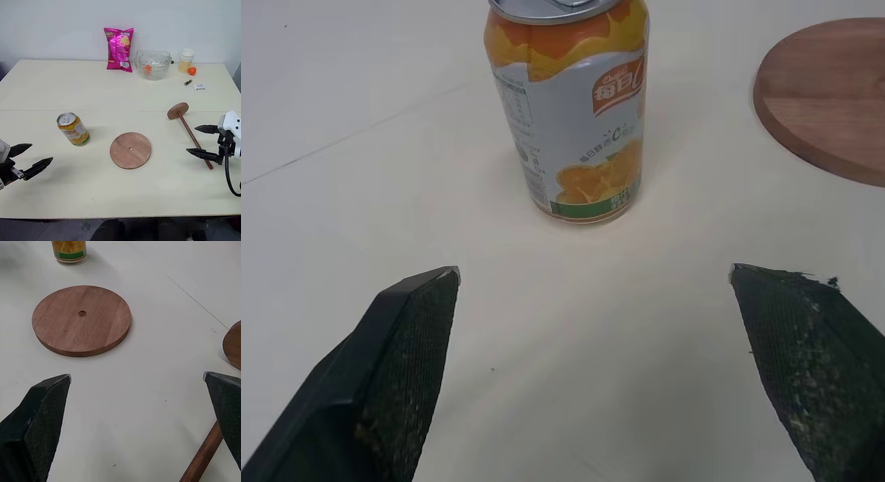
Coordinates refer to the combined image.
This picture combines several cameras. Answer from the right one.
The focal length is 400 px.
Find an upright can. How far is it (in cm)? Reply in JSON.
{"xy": [569, 107], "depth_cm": 14.5}
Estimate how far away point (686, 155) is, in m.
0.233
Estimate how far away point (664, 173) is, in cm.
22.9
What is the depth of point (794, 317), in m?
0.076
